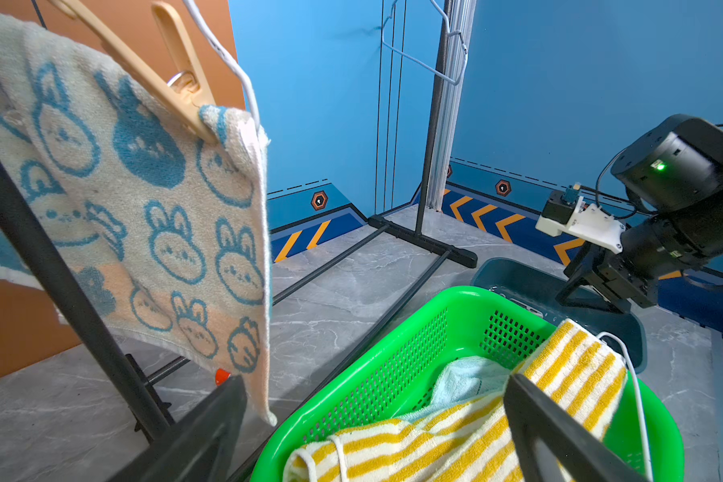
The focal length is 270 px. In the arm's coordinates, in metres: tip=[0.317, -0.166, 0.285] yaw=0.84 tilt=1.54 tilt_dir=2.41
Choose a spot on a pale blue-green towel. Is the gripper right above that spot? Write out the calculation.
Pale blue-green towel: pixel (467, 375)
Spot straight below the gripper: below the image
Offset right in the image ~ 0.136 m
Offset up in the image ~ 0.189 m
Image right, in the arm's axes = (cos(yaw), sin(yaw)) = (cos(0.84), sin(0.84)) = (0.667, 0.745)
Image up, in the arm's axes = (-sin(yaw), cos(yaw)) = (-0.745, 0.667)
Move = offset right * image right + offset up * image up = 0.136 * (0.667, 0.745) + 0.189 * (-0.745, 0.667) = (-0.050, 0.227) m
New position = tip + move = (0.317, -0.166) + (-0.050, 0.227) = (0.267, 0.061) m
Distance to move = sqrt((-0.050)**2 + 0.227**2) = 0.232 m
Lined up (within 0.02 m)? 0.232 >= 0.02, so no
